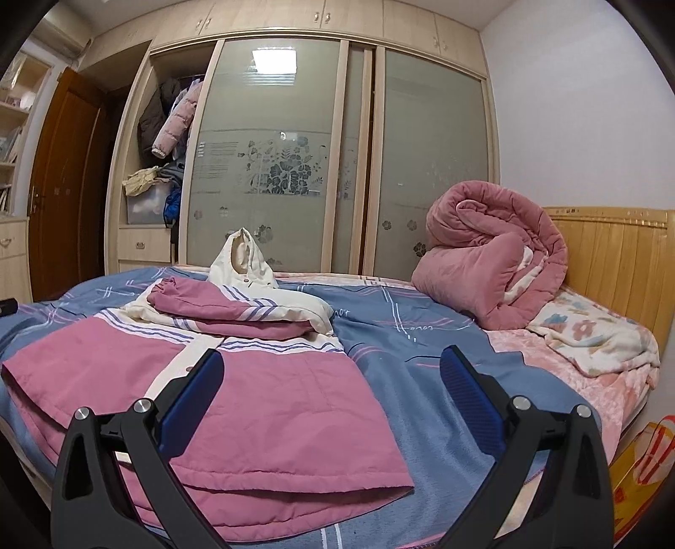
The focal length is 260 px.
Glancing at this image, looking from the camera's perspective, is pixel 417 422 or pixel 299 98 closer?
pixel 417 422

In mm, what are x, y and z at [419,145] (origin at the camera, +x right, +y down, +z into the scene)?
(483, -731, 1273)

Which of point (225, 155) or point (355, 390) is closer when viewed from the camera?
point (355, 390)

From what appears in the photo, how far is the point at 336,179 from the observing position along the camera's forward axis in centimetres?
125.4

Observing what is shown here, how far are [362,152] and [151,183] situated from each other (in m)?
1.230

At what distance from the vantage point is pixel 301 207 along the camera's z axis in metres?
1.268

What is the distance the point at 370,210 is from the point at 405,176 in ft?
0.920

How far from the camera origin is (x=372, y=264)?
135.6 cm

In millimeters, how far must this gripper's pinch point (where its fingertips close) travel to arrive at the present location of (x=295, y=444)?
158

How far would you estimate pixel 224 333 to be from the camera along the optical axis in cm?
45.8

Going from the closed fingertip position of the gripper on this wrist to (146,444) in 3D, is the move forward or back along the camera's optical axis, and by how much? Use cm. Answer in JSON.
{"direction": "back", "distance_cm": 8.4}

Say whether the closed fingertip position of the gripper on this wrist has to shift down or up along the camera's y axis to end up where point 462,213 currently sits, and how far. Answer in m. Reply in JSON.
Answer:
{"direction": "up", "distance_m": 0.265}

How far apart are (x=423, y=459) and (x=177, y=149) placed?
1.755 meters

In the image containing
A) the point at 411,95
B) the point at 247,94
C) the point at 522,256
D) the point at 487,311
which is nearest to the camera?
the point at 487,311

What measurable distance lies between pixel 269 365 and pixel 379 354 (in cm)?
18.4

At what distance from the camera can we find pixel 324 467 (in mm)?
192

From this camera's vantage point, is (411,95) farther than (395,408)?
Yes

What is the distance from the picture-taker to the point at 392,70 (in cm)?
117.0

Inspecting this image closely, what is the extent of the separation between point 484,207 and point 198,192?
134.0cm

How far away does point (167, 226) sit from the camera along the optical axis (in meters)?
1.240

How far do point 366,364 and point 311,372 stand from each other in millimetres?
99

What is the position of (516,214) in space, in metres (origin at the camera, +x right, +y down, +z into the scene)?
(0.715, -0.238, 0.816)

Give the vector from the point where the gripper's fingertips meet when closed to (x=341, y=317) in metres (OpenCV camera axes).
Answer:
(0.018, 0.070, 0.520)

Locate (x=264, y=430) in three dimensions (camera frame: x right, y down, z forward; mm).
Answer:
(-71, 159, 226)

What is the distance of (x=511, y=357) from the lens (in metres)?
0.414

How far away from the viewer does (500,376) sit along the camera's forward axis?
34.7 centimetres

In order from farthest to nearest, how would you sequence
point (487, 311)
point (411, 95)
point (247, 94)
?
point (411, 95) > point (247, 94) > point (487, 311)
